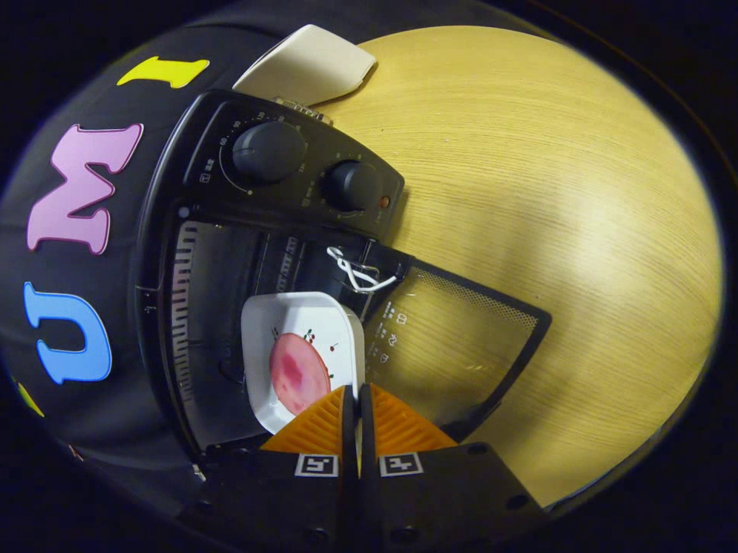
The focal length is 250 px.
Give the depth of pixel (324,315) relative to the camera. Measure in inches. Approximately 7.0in.
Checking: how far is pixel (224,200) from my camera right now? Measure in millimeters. Looks like 103mm.
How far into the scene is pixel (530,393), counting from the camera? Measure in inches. Pixel (530,393) sits about 5.8in away.
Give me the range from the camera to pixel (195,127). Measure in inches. Somewhere near 2.9in.
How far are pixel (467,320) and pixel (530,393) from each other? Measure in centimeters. approx 9.1cm
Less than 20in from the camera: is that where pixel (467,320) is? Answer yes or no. yes
